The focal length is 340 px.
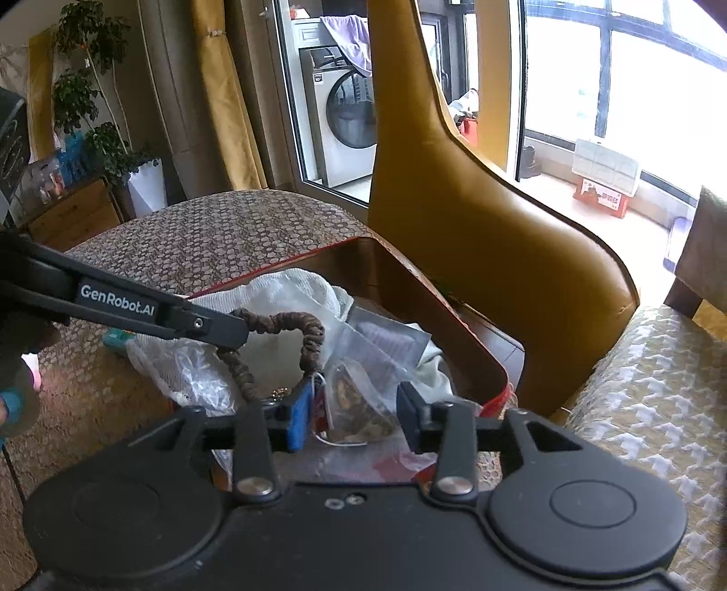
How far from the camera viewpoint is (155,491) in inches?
1.92

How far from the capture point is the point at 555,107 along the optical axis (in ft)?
5.270

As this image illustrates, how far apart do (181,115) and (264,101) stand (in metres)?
0.438

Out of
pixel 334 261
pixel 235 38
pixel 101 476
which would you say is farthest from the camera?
pixel 235 38

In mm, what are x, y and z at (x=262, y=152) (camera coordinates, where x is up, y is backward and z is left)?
(781, -1493, 467)

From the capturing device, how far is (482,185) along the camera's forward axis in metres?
0.543

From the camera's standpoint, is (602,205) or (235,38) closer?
(235,38)

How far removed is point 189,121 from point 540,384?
1.763m

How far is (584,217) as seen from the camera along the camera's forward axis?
1.448 meters

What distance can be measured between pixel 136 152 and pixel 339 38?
119.1cm

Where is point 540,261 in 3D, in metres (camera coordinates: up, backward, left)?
(0.077, -0.467, -0.282)

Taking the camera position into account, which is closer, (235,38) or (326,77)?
(235,38)

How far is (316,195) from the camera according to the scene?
148.1 centimetres

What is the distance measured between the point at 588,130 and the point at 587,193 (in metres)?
0.477

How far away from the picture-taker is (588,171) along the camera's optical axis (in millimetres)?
1451

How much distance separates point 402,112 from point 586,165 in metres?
1.519

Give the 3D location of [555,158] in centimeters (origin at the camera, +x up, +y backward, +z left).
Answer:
(96.5, -172.2, -125.0)

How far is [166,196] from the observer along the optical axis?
5.388 ft

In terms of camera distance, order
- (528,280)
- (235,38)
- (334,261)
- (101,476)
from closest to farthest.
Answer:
(101,476), (334,261), (528,280), (235,38)

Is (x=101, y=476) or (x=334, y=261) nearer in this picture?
(x=101, y=476)

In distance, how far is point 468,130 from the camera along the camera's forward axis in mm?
1881

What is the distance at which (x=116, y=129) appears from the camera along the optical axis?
1.243 metres

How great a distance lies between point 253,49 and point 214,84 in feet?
0.781
